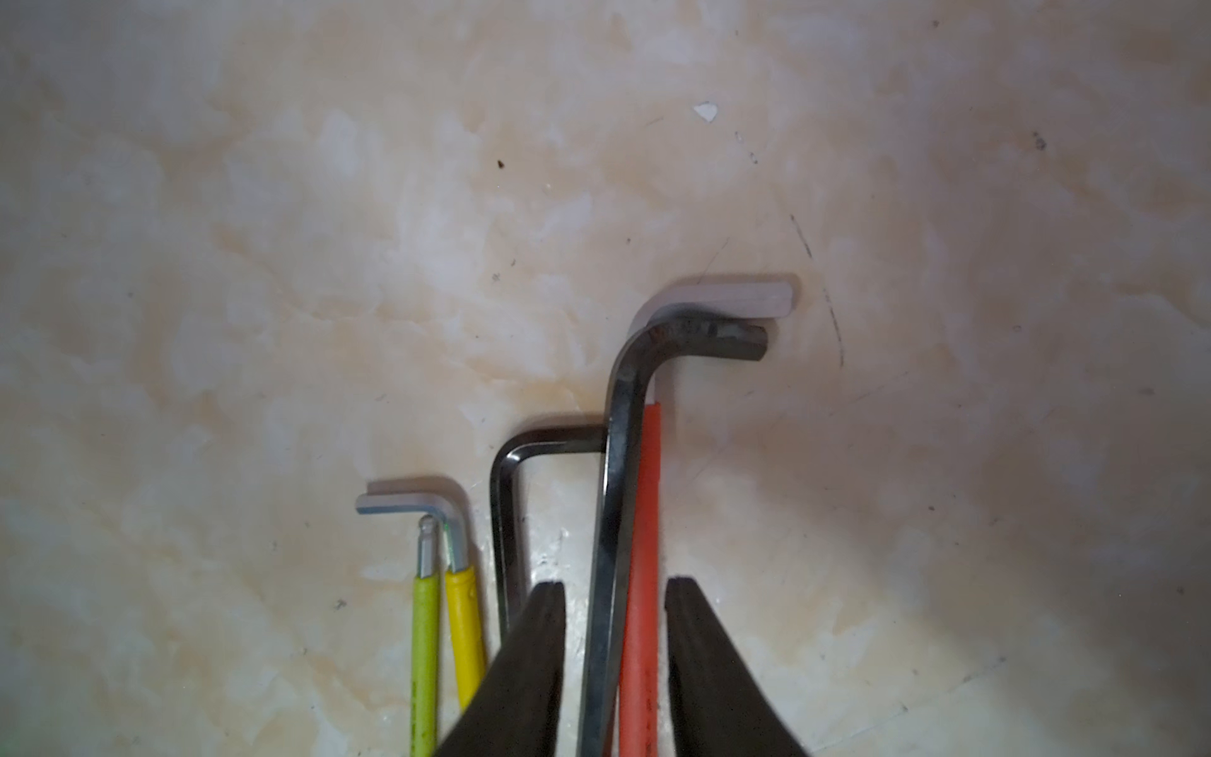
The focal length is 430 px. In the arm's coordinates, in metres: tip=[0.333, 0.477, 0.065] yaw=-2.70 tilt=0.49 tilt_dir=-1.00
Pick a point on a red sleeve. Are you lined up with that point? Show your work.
Red sleeve: pixel (642, 557)
Where the gripper would land: (630, 558)
Offset right in the picture ≈ 0.003 m
Offset up in the picture ≈ -0.001 m
Picture right, in the arm's axes = (cos(yaw), sin(yaw)) = (cos(-2.70), sin(-2.70)) = (-0.904, -0.427)
Picture up, in the arm's axes = (-sin(yaw), cos(yaw)) = (0.427, -0.904)
Move = offset right × picture right + offset up × picture up = 0.003 × (-0.904, -0.427) + (-0.001) × (0.427, -0.904) = (-0.003, 0.000) m
Target = tip + move = (0.333, 0.477) + (-0.003, 0.000) = (0.330, 0.477) m
Length of the move = √((-0.003)² + 0.000²) = 0.003 m
Lined up (within 0.02 m)? 0.003 < 0.02, so yes
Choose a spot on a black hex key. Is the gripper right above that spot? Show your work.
Black hex key: pixel (619, 459)
Where the gripper would land: (630, 558)
Offset right in the picture ≈ -0.003 m
Offset up in the picture ≈ 0.028 m
Picture right, in the arm's axes = (cos(yaw), sin(yaw)) = (cos(-2.70), sin(-2.70)) = (-0.904, -0.427)
Picture up, in the arm's axes = (-sin(yaw), cos(yaw)) = (0.427, -0.904)
Move = offset right × picture right + offset up × picture up = -0.003 × (-0.904, -0.427) + 0.028 × (0.427, -0.904) = (0.015, -0.024) m
Target = tip + move = (0.333, 0.477) + (0.015, -0.024) = (0.348, 0.453) m
Length of the move = √(0.015² + (-0.024)²) = 0.028 m
Lined up (within 0.02 m)? 0.028 ≥ 0.02, so no
